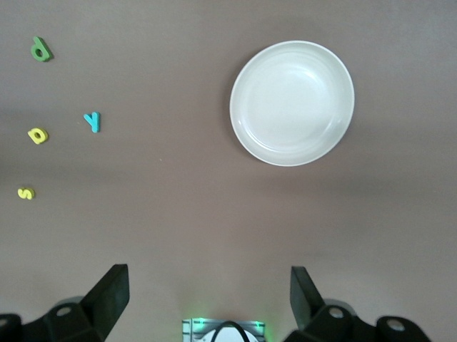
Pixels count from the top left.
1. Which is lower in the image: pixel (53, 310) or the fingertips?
Pixel (53, 310) is lower in the image.
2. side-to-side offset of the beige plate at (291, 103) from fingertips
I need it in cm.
Around 12 centimetres to the right.
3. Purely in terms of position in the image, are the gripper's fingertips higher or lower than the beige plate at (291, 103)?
The gripper's fingertips are lower in the image.
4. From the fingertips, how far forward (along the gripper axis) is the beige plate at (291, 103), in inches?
About 12 inches.
